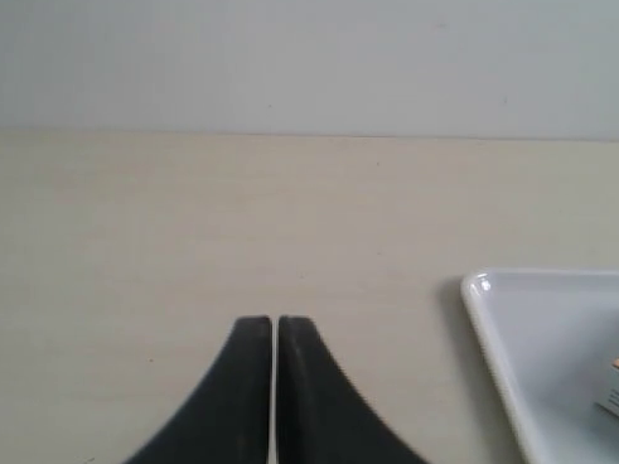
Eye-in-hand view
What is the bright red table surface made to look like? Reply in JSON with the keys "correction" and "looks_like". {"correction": "The table surface is not bright red; it is a pale beige.", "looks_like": "light wood"}
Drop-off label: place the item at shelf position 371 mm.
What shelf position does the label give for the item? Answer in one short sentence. The label gives a shelf position of 371 mm.
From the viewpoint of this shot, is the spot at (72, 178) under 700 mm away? yes
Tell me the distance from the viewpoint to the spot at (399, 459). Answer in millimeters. ~74 mm
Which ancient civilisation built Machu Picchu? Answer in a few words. The Inca civilisation
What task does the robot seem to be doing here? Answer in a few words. Probably moving something to or from a container
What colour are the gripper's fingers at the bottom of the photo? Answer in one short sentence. The gripper's fingers are black.
